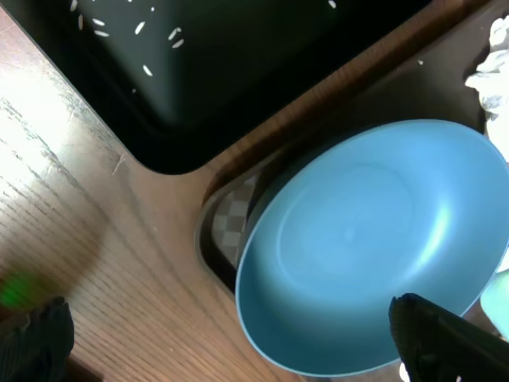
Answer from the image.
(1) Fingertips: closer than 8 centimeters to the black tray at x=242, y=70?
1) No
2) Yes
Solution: 1) No
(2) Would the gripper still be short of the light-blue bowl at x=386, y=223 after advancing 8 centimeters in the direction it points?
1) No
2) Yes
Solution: 2) Yes
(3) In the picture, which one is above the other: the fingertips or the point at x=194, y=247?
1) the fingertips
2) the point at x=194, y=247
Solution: 2) the point at x=194, y=247
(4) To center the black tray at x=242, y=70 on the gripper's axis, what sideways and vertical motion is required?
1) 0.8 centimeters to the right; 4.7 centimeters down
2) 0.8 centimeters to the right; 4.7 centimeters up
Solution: 2) 0.8 centimeters to the right; 4.7 centimeters up
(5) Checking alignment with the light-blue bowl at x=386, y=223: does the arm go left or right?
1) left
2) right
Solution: 2) right
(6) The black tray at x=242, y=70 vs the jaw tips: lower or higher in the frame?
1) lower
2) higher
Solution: 2) higher
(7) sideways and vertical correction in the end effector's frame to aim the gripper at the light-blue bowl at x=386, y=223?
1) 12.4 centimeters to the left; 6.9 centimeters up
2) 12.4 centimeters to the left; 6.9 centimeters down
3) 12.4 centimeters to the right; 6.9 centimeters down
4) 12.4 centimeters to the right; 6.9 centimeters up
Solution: 3) 12.4 centimeters to the right; 6.9 centimeters down
